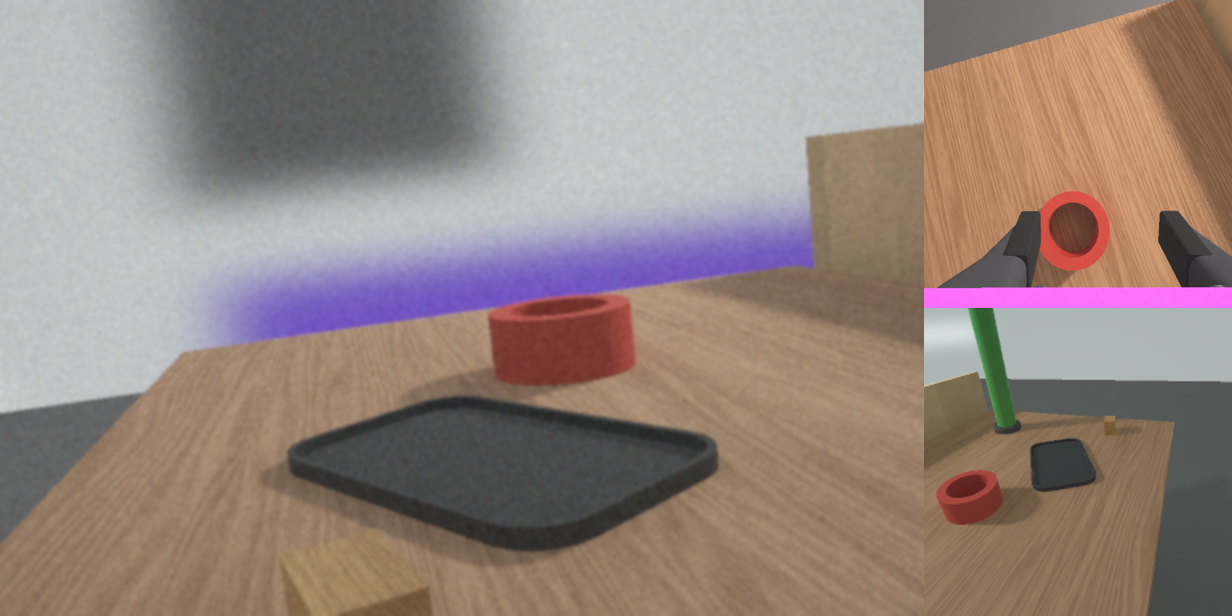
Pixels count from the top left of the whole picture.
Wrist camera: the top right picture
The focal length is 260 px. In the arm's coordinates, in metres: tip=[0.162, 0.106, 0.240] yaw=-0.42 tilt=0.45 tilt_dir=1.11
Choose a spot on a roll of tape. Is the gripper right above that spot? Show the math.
Roll of tape: pixel (1083, 254)
Spot straight below the gripper: (1079, 209)
Offset right in the image ≈ 0.006 m
Offset up in the image ≈ -0.062 m
Image right, in the arm's axes = (cos(yaw), sin(yaw)) = (cos(-0.42), sin(-0.42)) = (0.913, -0.408)
Image up, in the arm's axes = (-sin(yaw), cos(yaw)) = (0.408, 0.913)
Move = offset right * image right + offset up * image up = 0.006 * (0.913, -0.408) + (-0.062) * (0.408, 0.913) = (-0.020, -0.059) m
New position = tip + move = (0.162, 0.106) + (-0.020, -0.059) = (0.142, 0.047) m
Distance to move = sqrt((-0.020)^2 + (-0.059)^2) = 0.062 m
Lined up (within 0.02 m)? 0.062 >= 0.02, so no
